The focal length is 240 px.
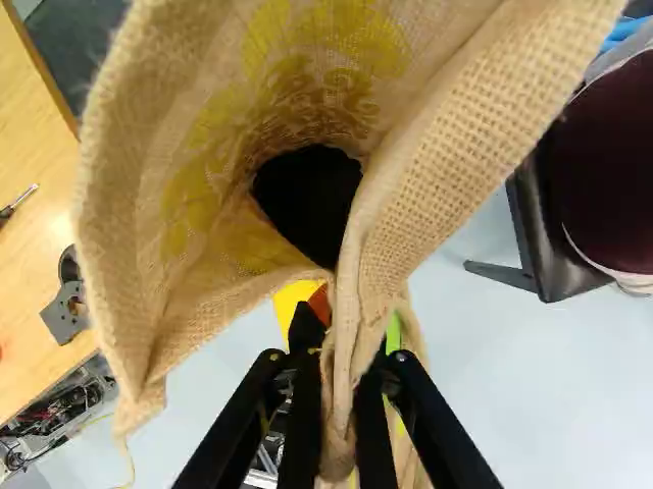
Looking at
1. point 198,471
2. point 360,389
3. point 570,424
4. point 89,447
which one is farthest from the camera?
point 89,447

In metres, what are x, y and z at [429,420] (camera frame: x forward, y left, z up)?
(0.094, -0.037, -0.065)

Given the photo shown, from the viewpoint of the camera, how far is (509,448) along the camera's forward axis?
1.05 metres

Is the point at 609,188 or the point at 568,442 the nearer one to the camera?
the point at 609,188

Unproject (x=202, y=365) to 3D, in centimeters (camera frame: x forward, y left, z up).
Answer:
(111.7, 61.4, -51.2)

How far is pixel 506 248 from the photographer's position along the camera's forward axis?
0.99m

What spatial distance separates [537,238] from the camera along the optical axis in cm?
56.3

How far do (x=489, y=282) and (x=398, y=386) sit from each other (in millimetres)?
1086

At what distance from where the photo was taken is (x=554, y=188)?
1.663 feet

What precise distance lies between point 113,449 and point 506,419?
1.89 metres

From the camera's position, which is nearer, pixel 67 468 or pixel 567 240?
pixel 567 240

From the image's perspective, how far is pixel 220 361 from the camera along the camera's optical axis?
3.646 feet

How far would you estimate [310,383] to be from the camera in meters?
0.11

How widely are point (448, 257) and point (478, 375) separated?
528mm

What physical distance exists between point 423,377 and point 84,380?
62.55 inches

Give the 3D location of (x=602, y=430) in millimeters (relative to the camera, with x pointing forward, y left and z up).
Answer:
(999, -1168, -770)

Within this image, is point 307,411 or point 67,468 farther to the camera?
point 67,468

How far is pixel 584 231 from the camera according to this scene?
44.7cm

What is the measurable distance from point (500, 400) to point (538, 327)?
356mm

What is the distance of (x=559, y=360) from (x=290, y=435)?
4.511ft

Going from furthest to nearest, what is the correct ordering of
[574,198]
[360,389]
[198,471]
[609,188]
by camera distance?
[574,198]
[609,188]
[360,389]
[198,471]

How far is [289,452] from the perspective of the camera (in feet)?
0.27

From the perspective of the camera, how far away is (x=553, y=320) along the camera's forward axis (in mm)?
993
